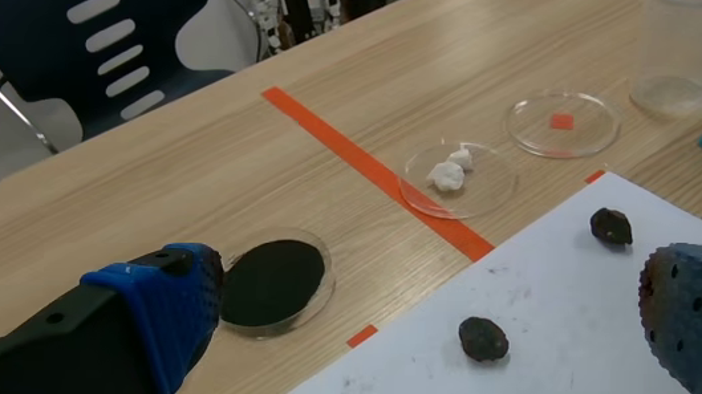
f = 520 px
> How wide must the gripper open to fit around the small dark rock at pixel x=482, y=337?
26 mm
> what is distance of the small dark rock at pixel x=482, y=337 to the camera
298 mm
